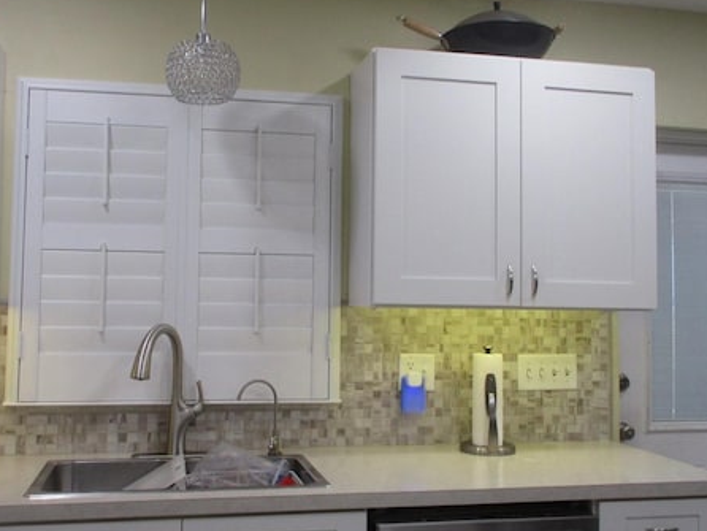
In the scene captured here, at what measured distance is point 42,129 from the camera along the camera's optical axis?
2.18m

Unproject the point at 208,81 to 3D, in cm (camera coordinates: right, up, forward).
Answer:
(-38, 48, 191)

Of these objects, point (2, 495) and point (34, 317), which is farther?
point (34, 317)

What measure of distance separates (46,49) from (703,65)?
227 cm

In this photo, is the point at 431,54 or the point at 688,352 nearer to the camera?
the point at 431,54

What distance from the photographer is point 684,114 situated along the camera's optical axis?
274 centimetres

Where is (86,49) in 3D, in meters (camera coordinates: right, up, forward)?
(-0.83, 0.67, 2.27)

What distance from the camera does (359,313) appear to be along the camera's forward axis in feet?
7.97

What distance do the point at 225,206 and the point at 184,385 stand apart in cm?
56

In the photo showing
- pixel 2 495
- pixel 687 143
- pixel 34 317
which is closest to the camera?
pixel 2 495

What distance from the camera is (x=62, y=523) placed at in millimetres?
1706

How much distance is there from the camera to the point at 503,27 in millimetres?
2261

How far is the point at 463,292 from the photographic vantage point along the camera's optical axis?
7.21 ft

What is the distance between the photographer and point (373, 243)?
2150 millimetres

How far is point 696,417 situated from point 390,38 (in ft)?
5.77

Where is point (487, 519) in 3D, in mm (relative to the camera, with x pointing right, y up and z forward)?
(344, -655, 1960)

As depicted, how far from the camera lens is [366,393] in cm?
243

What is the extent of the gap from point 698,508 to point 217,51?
176 centimetres

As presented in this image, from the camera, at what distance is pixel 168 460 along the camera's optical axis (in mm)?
2167

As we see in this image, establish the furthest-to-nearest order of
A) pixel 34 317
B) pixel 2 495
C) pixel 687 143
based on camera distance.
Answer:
pixel 687 143
pixel 34 317
pixel 2 495

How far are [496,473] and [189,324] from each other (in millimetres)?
993

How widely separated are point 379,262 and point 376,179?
24 centimetres

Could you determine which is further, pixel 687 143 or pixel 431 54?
pixel 687 143
